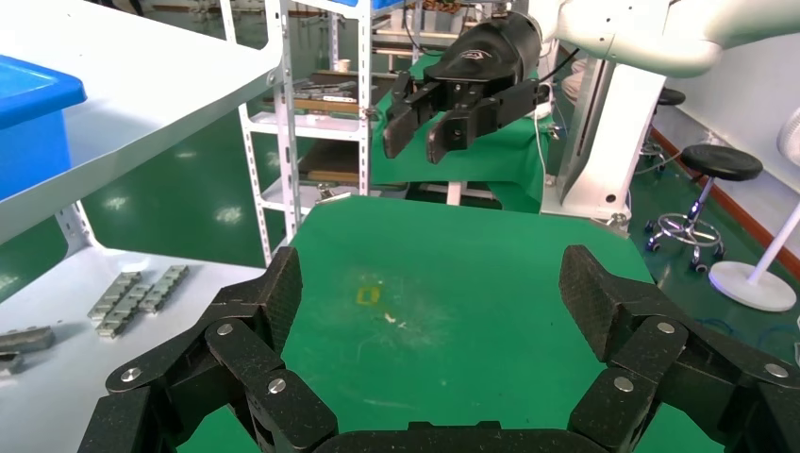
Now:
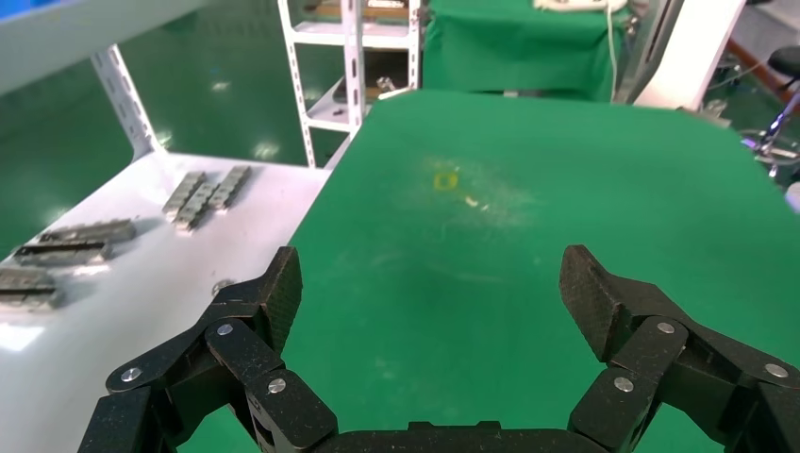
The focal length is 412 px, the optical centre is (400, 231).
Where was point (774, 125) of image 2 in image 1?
[694, 209]
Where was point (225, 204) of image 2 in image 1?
[157, 307]
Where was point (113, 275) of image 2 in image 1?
[21, 389]
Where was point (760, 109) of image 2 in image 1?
[684, 191]
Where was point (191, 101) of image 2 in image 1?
[149, 173]
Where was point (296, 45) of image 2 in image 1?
[252, 134]
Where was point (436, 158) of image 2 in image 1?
[362, 269]
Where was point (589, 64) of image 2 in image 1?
[522, 161]
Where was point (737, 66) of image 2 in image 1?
[661, 155]
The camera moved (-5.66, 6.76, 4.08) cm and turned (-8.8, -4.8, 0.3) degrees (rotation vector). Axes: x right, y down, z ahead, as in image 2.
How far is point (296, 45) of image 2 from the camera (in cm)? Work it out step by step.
In image 1: (252, 134)
Lens distortion: small
With the camera's turn undone = (252, 134) rotated by (8.8, 4.8, -0.3) degrees = (283, 68)
Disparity in y = 68 − 45 = 23 px
Pixels from centre = 68 − 231 = -163 px
Depth = (focal length × move down − pixels from centre × move ahead) / disparity = (412 × 6.76 − (-163) × 4.08) / 23 = (2785.12 − (-665.04)) / 23 = 3450.16 / 23 = 150.0 cm
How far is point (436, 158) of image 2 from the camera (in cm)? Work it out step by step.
In image 1: (362, 269)
Lens distortion: small
With the camera's turn undone = (362, 269) rotated by (8.8, 4.8, -0.3) degrees = (397, 206)
Disparity in y = 206 − 158 = 48 px
Pixels from centre = 206 − 231 = -25 px
Depth = (focal length × move down − pixels from centre × move ahead) / disparity = (412 × 6.76 − (-25) × 4.08) / 48 = (2785.12 − (-102)) / 48 = 2887.12 / 48 = 60.1 cm
